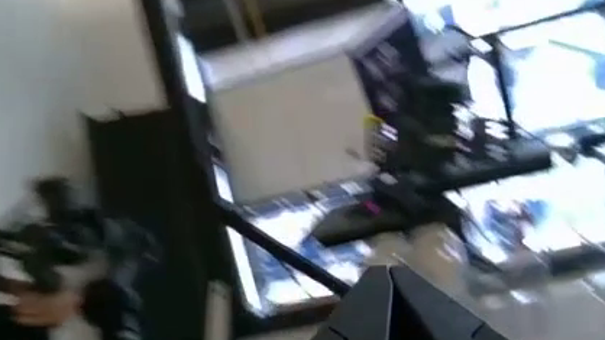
Q: Give the 3D distance separating the spot at column 294, row 32 and the spot at column 96, row 51. Use feet. Digits only.
A: 2.9
Q: Give me the range from the camera to the spot at column 23, row 64. Use feet. Digits only.
A: 6.8
Q: distance from camera to the spot at column 466, row 0 (feet)? Digits only.
A: 7.8
Q: Estimate, in the real 3D scene, the distance from the spot at column 303, row 90 to the spot at column 93, row 120. Use feet. Digits only.
A: 3.2
Q: Distance of the spot at column 252, row 170 from the lens (feet)? Digits only.
A: 8.1
Q: What's the length of the vector from the spot at column 23, row 64 to the spot at column 252, row 170 (feet)? Digits only.
A: 3.5
Q: how far away is the spot at column 294, row 32 from the camera in this shot
Use feet. Digits only.
A: 7.2
